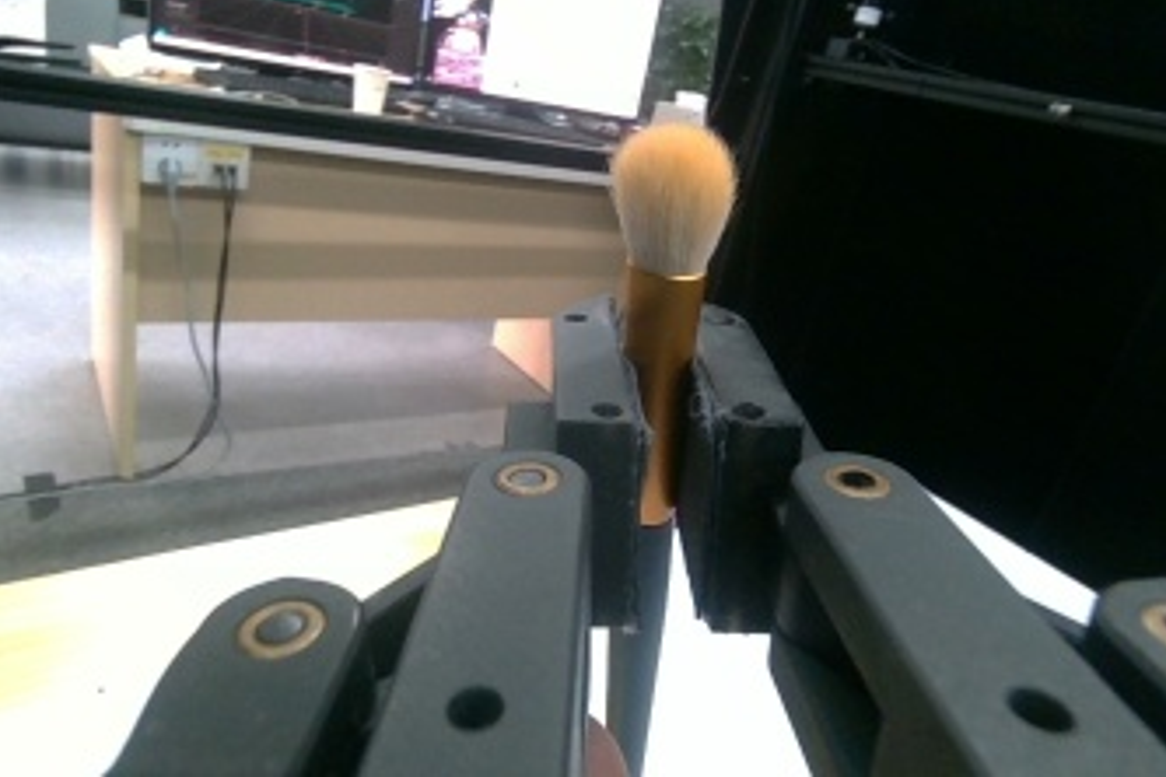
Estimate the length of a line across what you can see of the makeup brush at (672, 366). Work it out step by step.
Real size ≈ 4.9 cm
Edges: (672, 124), (672, 502)
Apparent size = 502 - 124 = 378 px
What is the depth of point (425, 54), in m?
1.871
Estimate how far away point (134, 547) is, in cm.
136.4
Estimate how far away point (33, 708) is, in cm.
30.1
